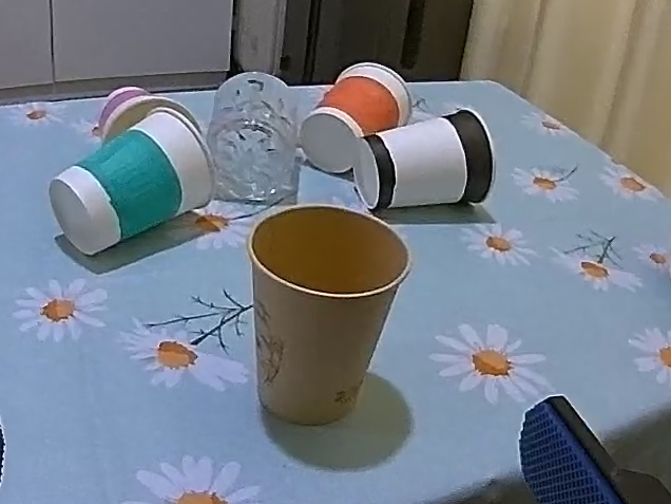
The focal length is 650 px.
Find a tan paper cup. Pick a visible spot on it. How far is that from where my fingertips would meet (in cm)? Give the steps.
Where the fingertips would meet: pixel (264, 396), depth ≈ 13.1 cm
Tan paper cup: pixel (325, 309), depth ≈ 25.5 cm
Forward = object depth − fingertip depth = 25.5 − 13.1 = 12.4 cm
Right of the fingertips ≈ 2.4 cm
Down from the fingertips ≈ -0.2 cm
Distance = √(forward² + right² + down²) = √(12.4² + 2.4² + (-0.2)²) = 12.6 cm
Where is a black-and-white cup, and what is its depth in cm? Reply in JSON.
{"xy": [427, 157], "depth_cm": 45.5}
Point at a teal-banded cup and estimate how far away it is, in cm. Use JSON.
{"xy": [131, 191], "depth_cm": 39.0}
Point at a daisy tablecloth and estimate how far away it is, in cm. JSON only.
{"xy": [10, 362], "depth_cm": 31.8}
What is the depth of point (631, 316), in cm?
38.8
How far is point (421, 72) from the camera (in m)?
1.437
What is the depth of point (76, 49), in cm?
165.8
